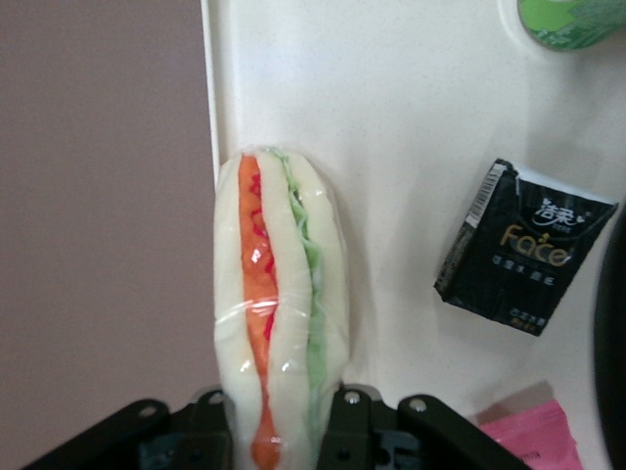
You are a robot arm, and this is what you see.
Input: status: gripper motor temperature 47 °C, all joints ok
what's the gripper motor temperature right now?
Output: 47 °C
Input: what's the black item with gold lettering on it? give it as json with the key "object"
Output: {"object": "tissue packet"}
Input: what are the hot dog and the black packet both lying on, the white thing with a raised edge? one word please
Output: tray
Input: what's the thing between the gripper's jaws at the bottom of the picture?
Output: a toy-looking hot dog in clear wrap
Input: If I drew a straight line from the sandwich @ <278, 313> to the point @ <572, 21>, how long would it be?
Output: ~0.160 metres
